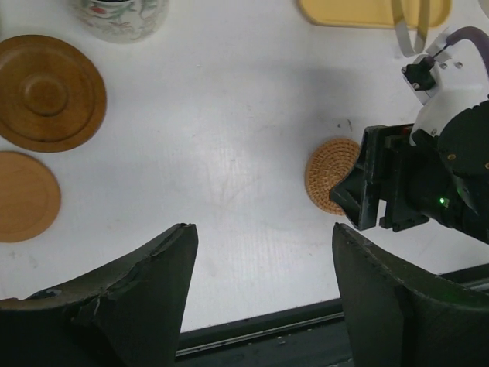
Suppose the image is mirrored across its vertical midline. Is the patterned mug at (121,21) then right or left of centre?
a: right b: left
a
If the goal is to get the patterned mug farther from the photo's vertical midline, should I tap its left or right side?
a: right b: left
a
